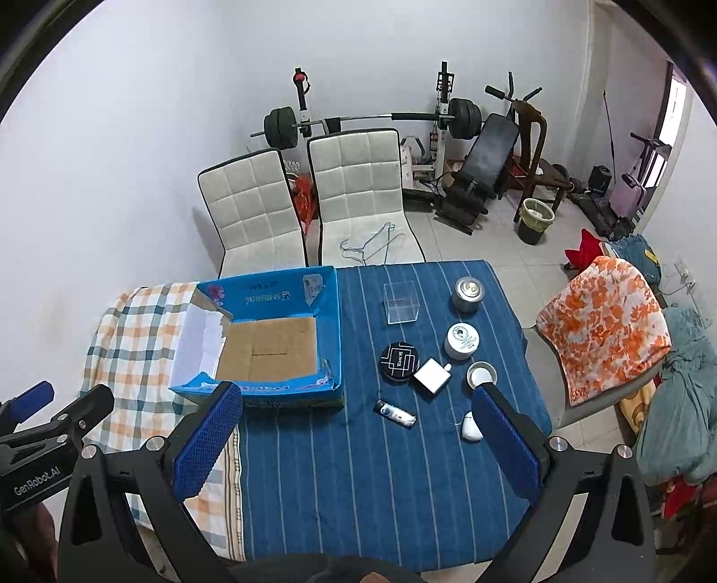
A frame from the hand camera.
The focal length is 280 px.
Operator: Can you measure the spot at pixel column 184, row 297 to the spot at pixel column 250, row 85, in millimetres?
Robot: 1786 millimetres
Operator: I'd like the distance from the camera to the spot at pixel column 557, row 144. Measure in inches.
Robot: 70.9 inches
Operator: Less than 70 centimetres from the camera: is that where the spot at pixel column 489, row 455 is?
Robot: yes
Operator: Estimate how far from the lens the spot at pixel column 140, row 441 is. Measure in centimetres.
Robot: 45.4 centimetres
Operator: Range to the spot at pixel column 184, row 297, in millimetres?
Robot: 693 millimetres
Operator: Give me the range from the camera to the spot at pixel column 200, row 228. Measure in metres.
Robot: 1.251 metres
